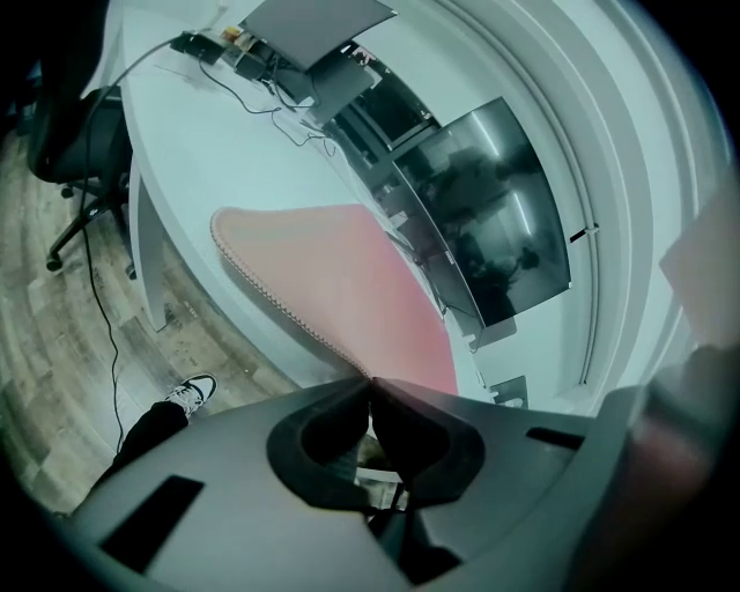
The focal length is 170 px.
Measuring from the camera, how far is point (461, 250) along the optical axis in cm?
46.5

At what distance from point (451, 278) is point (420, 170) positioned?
393 mm

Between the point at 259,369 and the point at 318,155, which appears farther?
the point at 259,369

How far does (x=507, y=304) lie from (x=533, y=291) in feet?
0.33

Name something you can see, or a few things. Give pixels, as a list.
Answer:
- mat [335,289]

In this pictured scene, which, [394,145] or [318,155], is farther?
[394,145]

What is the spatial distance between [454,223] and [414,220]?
162 mm

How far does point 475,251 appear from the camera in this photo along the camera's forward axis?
455mm

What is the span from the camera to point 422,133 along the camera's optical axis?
65.2 centimetres

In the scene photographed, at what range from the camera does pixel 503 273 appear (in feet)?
1.51

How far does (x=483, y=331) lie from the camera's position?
72.3cm

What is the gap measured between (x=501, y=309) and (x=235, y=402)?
3.622 feet

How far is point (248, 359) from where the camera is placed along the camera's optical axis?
695 millimetres

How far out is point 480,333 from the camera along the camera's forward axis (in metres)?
0.73

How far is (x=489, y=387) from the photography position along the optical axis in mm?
921

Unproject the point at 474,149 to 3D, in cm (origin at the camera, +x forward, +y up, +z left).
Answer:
(32.5, 36.0, -25.9)

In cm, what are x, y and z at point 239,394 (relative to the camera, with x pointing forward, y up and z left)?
(59.8, -43.8, 56.6)

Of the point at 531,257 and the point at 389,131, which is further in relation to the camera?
the point at 389,131
